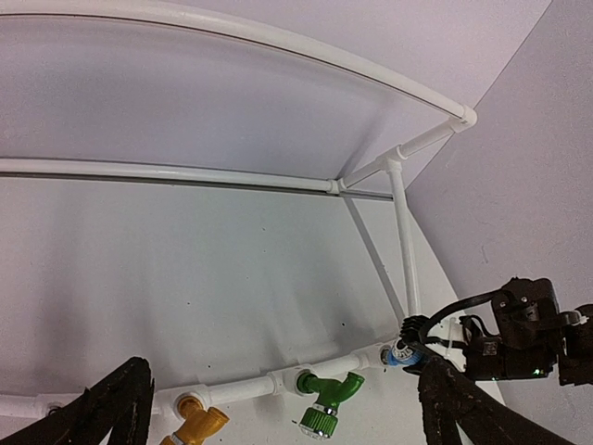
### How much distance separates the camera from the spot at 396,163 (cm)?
Roughly 60.2 cm.

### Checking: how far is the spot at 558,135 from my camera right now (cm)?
Approximately 50.2 cm.

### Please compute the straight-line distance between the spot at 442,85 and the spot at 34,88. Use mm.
Straight line: 800 mm.

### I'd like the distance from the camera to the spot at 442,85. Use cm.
61.4 cm from the camera.

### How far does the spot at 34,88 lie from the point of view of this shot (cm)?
I'd say 36.3 cm.

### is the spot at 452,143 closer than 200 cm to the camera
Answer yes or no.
yes

